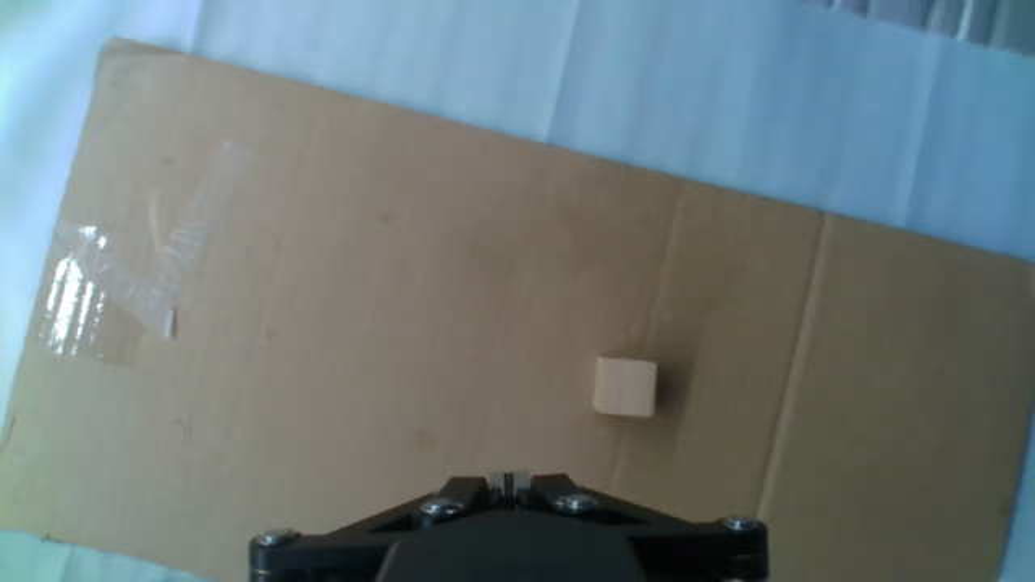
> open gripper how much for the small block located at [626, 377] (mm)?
32 mm.
